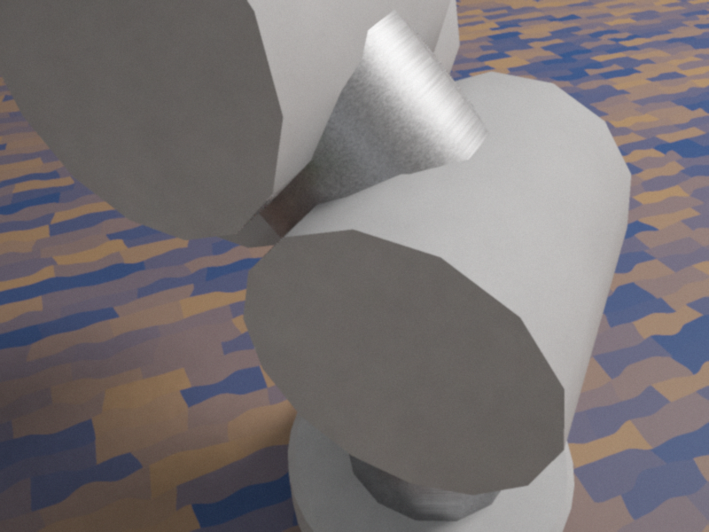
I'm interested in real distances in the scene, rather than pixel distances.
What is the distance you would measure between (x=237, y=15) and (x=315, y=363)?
0.367 ft

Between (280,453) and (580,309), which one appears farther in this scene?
(280,453)

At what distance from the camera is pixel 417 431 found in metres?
0.193

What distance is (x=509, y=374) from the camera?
0.158 m

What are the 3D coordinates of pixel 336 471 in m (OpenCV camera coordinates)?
(-0.009, 0.100, 0.286)

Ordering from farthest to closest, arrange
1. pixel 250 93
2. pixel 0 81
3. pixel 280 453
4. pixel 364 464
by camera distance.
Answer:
pixel 0 81
pixel 280 453
pixel 364 464
pixel 250 93

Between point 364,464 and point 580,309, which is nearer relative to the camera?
point 580,309

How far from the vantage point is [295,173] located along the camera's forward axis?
168mm

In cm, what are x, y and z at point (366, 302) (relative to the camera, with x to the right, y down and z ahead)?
(0.3, 1.1, 16.8)

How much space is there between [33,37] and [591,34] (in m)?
0.862

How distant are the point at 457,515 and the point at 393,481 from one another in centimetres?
3.5

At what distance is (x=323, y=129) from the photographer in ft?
0.559

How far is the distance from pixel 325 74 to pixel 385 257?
0.051 m

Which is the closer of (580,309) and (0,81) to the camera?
(580,309)

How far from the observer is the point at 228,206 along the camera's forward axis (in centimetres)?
17.2

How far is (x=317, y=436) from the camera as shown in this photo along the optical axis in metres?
0.301

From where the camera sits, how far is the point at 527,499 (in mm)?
275

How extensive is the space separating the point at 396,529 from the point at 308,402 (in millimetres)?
91

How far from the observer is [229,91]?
0.146 meters

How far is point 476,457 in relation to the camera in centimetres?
18.6

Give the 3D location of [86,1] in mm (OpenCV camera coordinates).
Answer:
(-69, -68, 151)

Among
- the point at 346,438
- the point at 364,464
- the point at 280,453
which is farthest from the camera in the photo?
the point at 280,453

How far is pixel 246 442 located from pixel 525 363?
0.227 m
